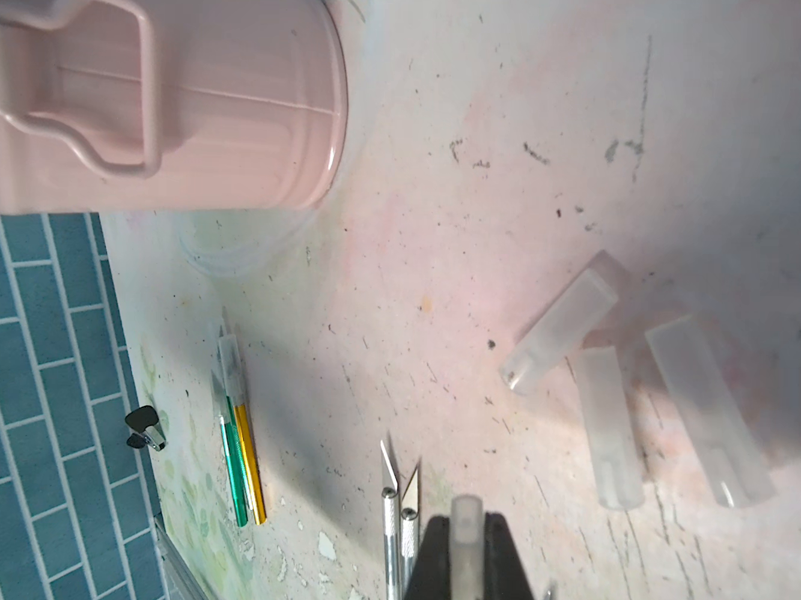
<question>If columns are counted from the image's right edge, is the pink cup at (125, 83)'s column number minus the translucent protective cap at (466, 527)'s negative or positive?</question>
<answer>Positive</answer>
<question>In standard image coordinates, is the x value of the pink cup at (125, 83) greater than half the image width?</question>
<answer>No</answer>
<question>If each object's y is its pixel distance from the top edge of the image, which is nearer zero, the pink cup at (125, 83) or the translucent protective cap at (466, 527)?</question>
<answer>The pink cup</answer>
